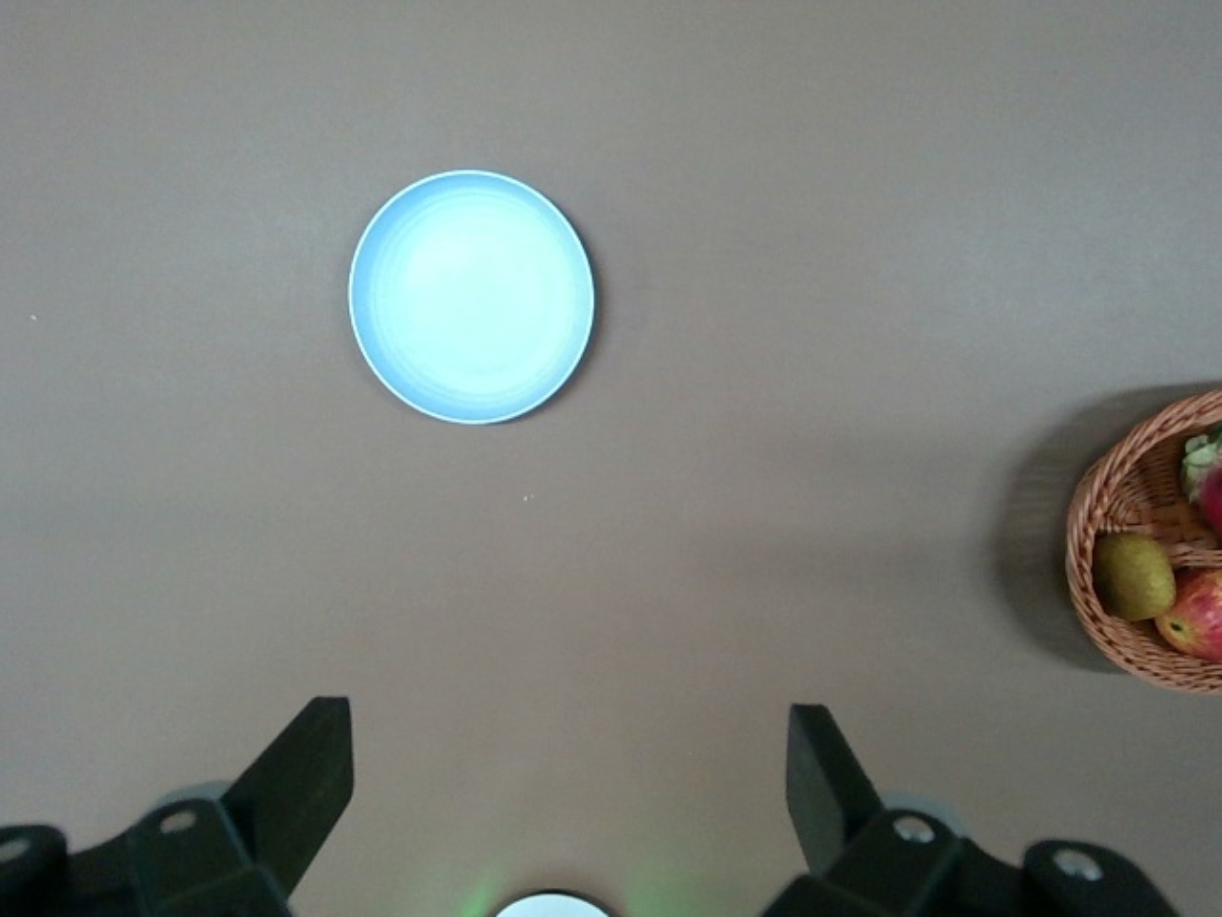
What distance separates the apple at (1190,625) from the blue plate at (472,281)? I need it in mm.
around 626 mm
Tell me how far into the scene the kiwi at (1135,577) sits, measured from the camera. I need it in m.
around 0.565 m
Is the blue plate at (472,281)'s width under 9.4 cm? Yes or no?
no
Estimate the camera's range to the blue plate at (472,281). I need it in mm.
around 607 mm
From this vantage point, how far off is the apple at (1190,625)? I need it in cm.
around 56.7 cm
